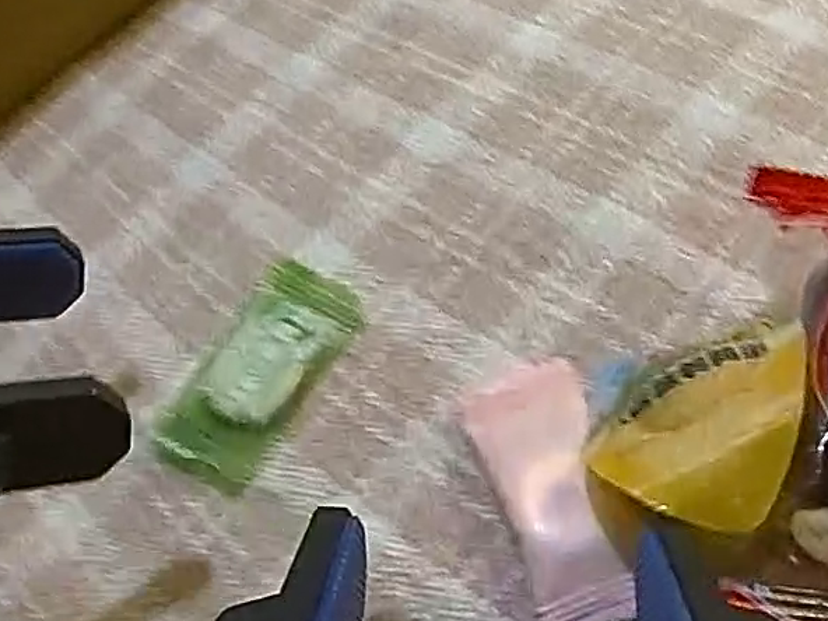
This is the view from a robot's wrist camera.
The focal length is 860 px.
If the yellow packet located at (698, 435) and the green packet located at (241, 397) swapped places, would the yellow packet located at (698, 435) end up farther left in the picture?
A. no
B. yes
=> B.
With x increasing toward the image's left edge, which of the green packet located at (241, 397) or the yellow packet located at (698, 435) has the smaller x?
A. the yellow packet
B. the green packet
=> A.
